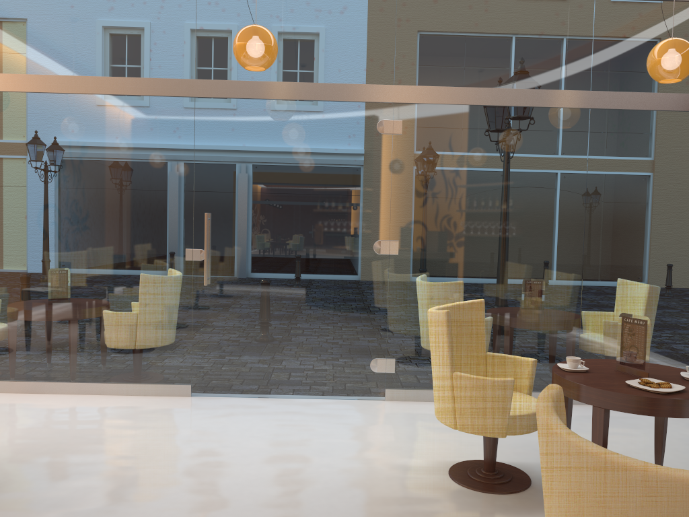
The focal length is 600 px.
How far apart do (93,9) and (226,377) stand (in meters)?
3.21

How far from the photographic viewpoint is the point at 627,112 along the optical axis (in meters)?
4.98

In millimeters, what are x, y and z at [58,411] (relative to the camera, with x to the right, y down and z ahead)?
(-2182, 1170, 4559)

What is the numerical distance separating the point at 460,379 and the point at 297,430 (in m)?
1.52

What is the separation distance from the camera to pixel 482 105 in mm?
4954

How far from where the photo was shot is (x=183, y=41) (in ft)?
16.0

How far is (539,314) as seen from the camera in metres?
5.05

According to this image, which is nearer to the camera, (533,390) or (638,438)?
(638,438)

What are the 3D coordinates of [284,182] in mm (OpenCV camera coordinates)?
(-495, -635, 4958)

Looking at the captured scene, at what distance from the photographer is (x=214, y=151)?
16.2 feet

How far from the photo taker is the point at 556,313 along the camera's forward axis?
5.05 meters

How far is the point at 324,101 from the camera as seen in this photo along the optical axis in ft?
16.2

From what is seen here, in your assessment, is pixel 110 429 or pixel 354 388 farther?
pixel 354 388

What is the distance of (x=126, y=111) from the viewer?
4.91 meters

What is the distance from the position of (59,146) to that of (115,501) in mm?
3063

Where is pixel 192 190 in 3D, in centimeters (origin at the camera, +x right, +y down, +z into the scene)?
(-126, -57, 495)

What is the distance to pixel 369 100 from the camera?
493cm

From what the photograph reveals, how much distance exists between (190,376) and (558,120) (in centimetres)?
375

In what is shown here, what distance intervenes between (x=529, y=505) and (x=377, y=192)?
8.81ft

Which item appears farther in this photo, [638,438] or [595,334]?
[595,334]

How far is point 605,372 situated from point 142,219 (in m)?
3.66
